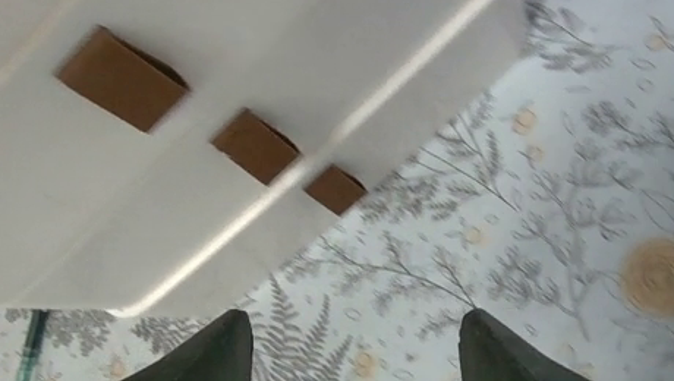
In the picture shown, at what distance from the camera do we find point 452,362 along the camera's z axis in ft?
1.101

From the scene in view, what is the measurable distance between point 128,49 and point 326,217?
0.193 meters

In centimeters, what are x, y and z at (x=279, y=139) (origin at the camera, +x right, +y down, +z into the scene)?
(-2.3, -2.0, 26.2)

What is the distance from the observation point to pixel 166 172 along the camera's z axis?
25.3 centimetres

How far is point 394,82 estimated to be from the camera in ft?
0.970

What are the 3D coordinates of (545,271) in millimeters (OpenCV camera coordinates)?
(109, 43, 325)

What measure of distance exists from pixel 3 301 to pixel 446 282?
21.5 centimetres

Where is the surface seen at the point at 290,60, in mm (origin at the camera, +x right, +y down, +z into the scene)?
(-17, -48, 240)

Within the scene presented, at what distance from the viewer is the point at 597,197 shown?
0.322 metres

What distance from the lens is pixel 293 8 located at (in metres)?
0.221

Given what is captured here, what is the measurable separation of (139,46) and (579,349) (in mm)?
249

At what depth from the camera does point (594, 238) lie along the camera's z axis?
31.9 centimetres

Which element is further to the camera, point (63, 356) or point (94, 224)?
point (63, 356)

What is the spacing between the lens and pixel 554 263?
0.324m

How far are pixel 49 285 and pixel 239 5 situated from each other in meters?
0.149

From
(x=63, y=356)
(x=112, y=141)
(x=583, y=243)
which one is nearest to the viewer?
(x=112, y=141)

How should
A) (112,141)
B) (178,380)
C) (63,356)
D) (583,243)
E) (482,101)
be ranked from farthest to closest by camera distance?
(63,356) → (482,101) → (583,243) → (112,141) → (178,380)

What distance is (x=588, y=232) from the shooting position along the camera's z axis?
12.62 inches

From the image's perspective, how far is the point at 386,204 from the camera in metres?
0.368

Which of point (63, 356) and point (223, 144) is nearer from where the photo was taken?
point (223, 144)

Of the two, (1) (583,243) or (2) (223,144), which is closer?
(2) (223,144)

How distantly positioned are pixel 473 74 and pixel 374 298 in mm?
135

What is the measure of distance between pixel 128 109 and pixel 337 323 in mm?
204
